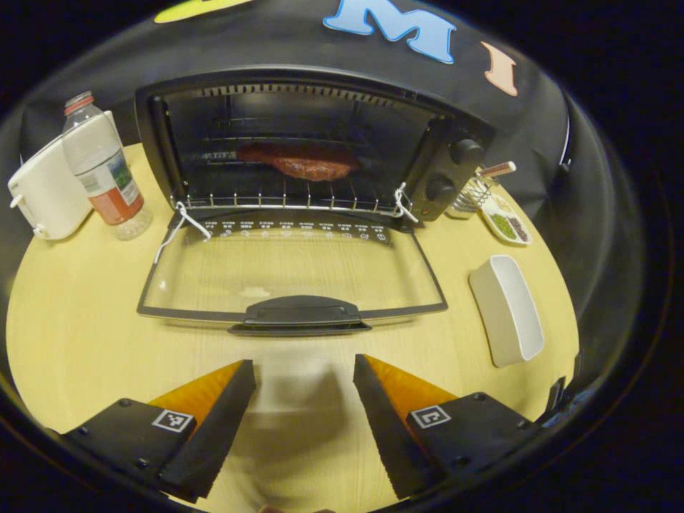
(1) distance camera the food at pixel (x=301, y=162)
In centimeters, please. Reply in plain English.
Solution: The distance from the camera to the food at pixel (x=301, y=162) is 22 cm.
(2) Need the closer of pixel (x=421, y=130) and pixel (x=479, y=245) to the camera. Reply in plain English.
Solution: Between pixel (x=421, y=130) and pixel (x=479, y=245), the lens is nearest to pixel (x=421, y=130).
(3) In three-dimensional space, how far apart are pixel (x=167, y=365) and the food at pixel (x=301, y=162)? In centimeters, please. Reply in plain English.
Solution: The distance from pixel (x=167, y=365) to the food at pixel (x=301, y=162) is 26 cm.
(4) How far is pixel (x=432, y=401) from me, looking through this camera? In centimeters, please. Reply in plain English.
Solution: Along the camera's viewing axis, pixel (x=432, y=401) is 8 cm out.
(5) How far into the scene is pixel (x=416, y=273), counting from the camera? In centimeters, please. Reply in plain English.
Solution: Seen from the camera, pixel (x=416, y=273) lies at a depth of 26 cm.
(6) Which is farther away in this picture, pixel (x=310, y=221) or pixel (x=167, y=365)? Reply in plain English.
Solution: As for pixel (x=310, y=221) and pixel (x=167, y=365), the farther away is pixel (x=310, y=221).
(7) What's the camera's distance to pixel (x=270, y=397)? In centimeters, please. Reply in plain English.
Solution: The camera sees pixel (x=270, y=397) at a depth of 14 cm.
